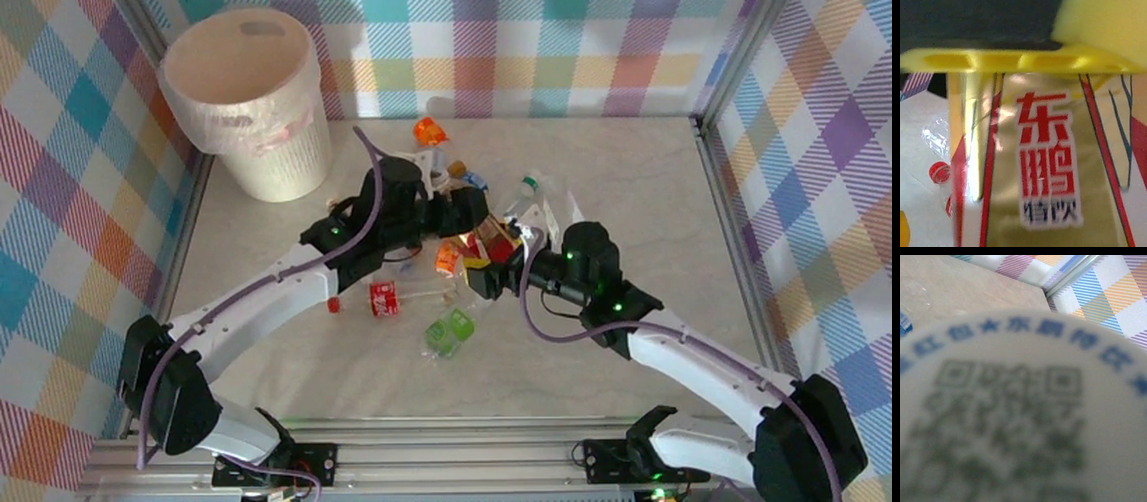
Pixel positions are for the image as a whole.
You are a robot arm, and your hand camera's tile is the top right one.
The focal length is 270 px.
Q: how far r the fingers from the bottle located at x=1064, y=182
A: About 3.3 cm from the bottle located at x=1064, y=182.
